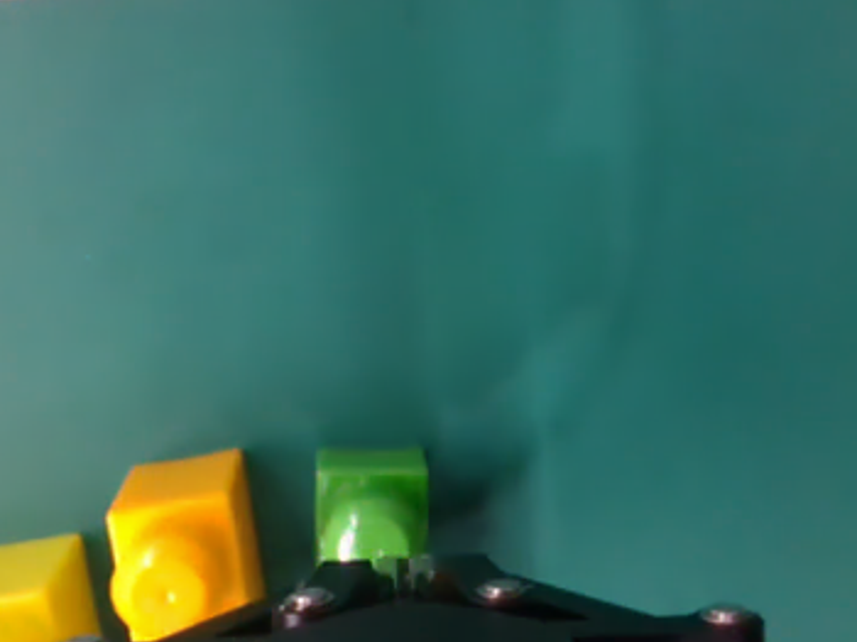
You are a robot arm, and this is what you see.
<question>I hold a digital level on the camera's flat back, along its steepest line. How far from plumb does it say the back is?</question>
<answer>about 77°</answer>
